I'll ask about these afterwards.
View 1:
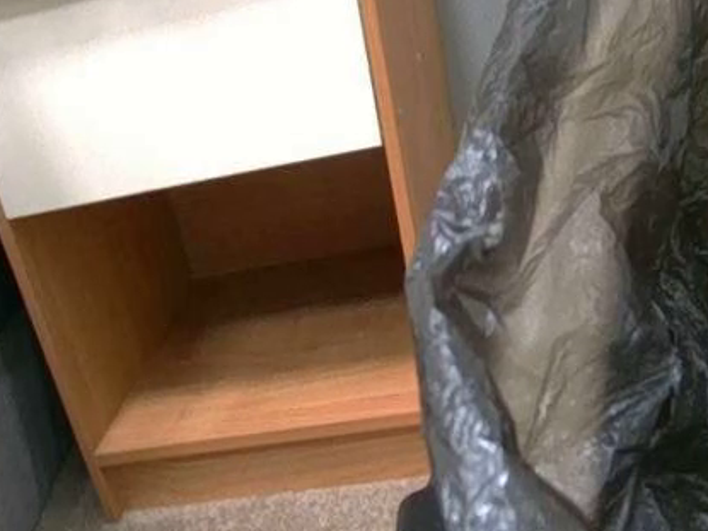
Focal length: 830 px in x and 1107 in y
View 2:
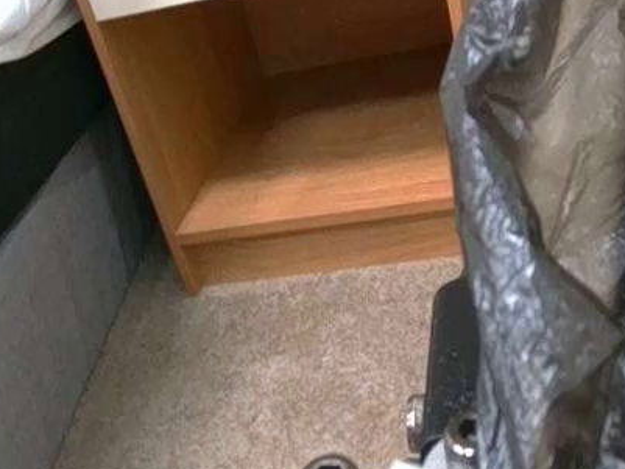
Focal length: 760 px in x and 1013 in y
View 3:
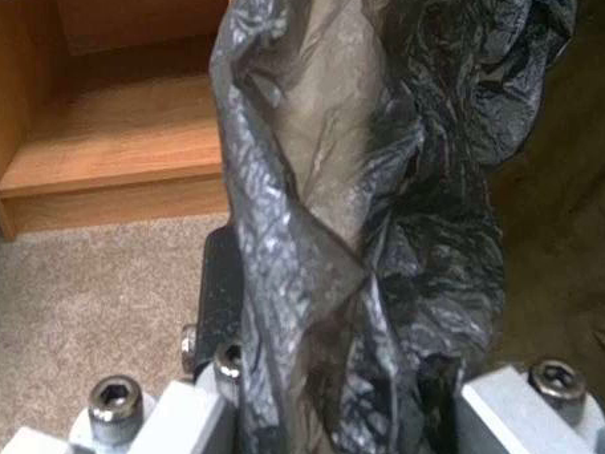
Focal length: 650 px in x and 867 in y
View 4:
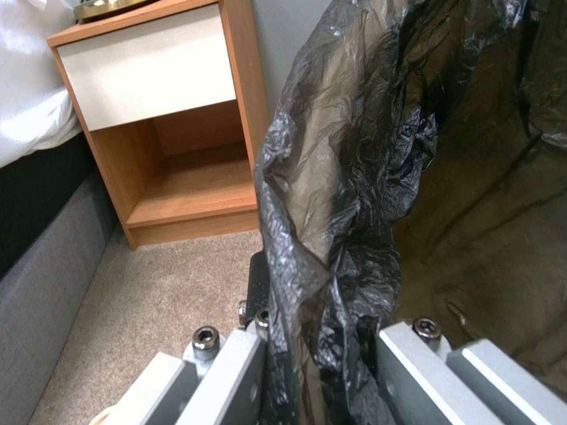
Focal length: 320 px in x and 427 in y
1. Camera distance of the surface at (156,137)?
~38.0in
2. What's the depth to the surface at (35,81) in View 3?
~35.0in
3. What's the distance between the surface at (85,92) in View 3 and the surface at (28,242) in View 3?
~7.6in
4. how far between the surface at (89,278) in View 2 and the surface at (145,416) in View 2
~5.4in
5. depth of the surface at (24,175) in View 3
~31.6in
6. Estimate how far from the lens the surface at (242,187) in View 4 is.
~31.9in
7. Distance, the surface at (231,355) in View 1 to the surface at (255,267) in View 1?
~6.2in
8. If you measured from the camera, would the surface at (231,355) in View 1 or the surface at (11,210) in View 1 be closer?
The surface at (11,210) in View 1
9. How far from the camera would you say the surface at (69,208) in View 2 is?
~33.0in
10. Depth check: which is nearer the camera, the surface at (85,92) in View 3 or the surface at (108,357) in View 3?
The surface at (108,357) in View 3
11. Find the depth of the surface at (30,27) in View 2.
~29.0in
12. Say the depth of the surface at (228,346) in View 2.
~32.2in
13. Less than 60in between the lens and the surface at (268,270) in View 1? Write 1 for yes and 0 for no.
1
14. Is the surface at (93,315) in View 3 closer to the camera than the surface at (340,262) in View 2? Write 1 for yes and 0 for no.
1
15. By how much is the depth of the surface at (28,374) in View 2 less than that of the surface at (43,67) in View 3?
5.6in
